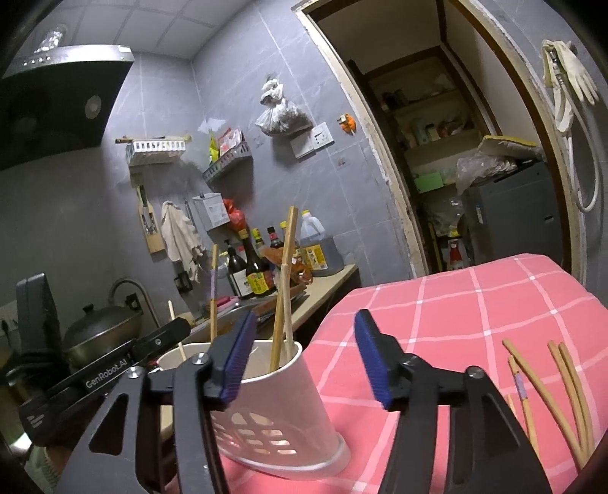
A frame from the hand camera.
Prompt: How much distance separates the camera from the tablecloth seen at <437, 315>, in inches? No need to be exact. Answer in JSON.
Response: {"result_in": 12}

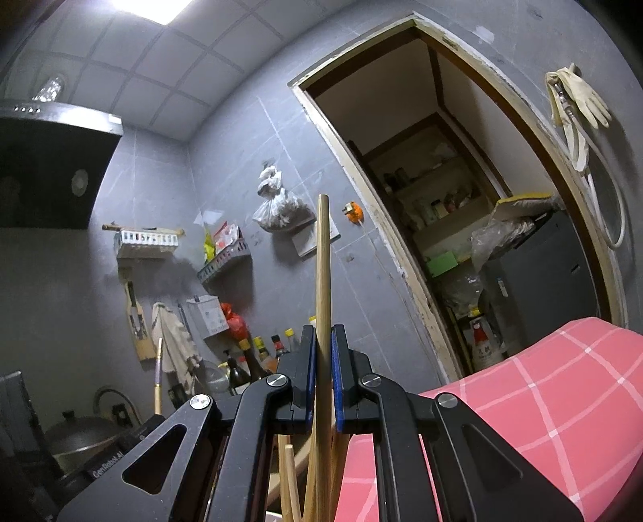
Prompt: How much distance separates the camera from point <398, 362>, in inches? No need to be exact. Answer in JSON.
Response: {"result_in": 29}

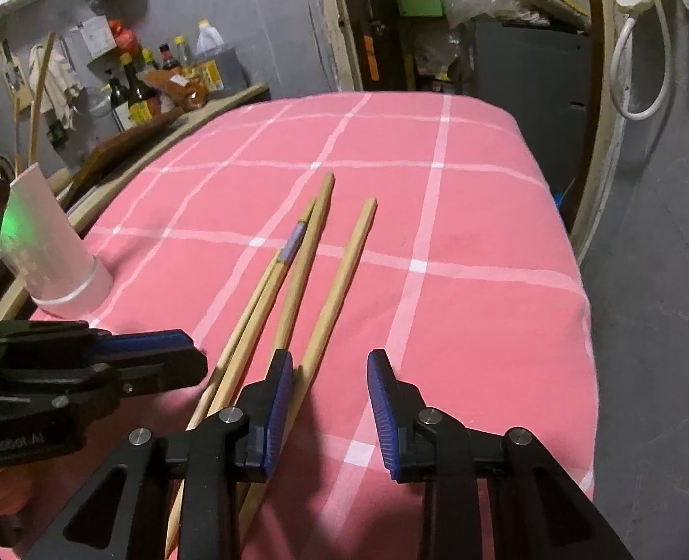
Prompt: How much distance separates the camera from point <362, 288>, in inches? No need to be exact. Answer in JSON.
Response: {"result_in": 6}

